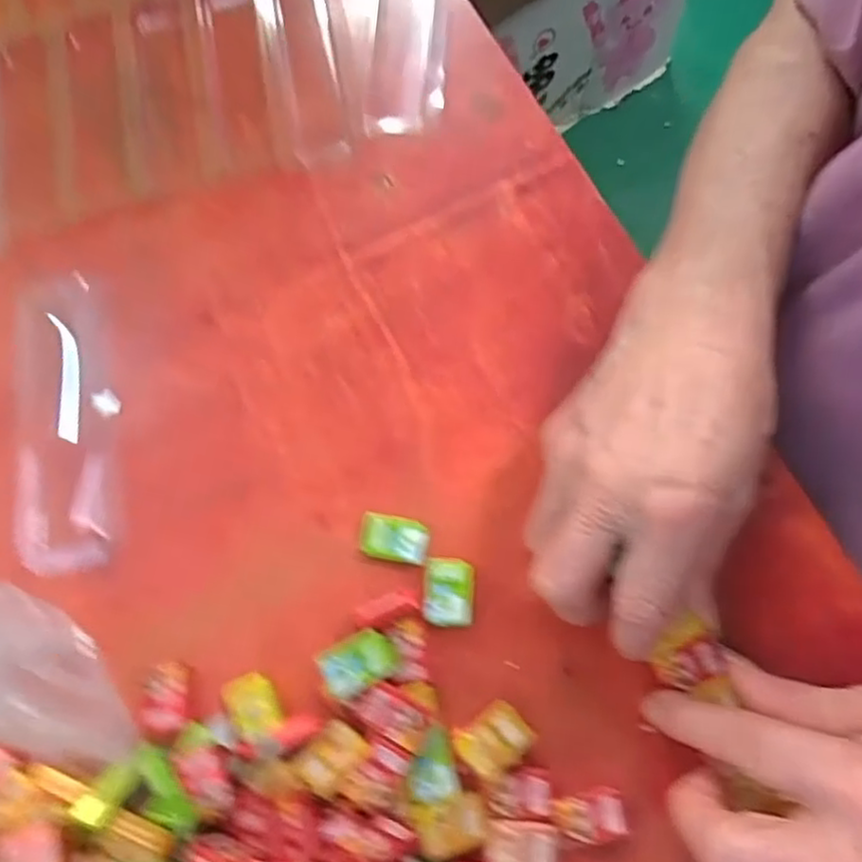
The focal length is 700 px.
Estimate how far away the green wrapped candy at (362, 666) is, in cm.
28.1
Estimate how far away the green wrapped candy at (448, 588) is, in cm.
29.1
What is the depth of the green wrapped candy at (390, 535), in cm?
30.0
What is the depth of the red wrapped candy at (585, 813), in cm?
26.4
